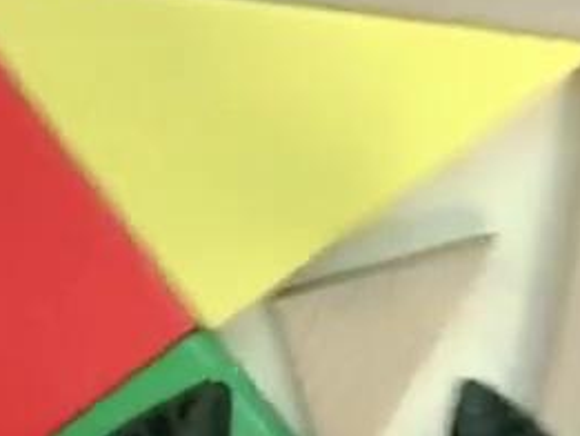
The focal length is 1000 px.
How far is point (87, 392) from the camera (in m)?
0.156
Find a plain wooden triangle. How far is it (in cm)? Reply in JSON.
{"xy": [358, 330], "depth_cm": 15.4}
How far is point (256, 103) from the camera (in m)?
0.143
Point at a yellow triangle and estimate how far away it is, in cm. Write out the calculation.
Pixel: (245, 130)
Edges: (223, 320), (265, 1)
Size in the image = √((265 − 223)² + (320 − 1)²) = 322 px
Real size ≈ 4.7 cm
Distance from the camera = focal length × real size / size in the image = 1000 × 4.7 / 322 = 14.6 cm
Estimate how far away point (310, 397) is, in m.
0.156
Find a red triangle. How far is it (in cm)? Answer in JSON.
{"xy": [34, 303], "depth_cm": 15.4}
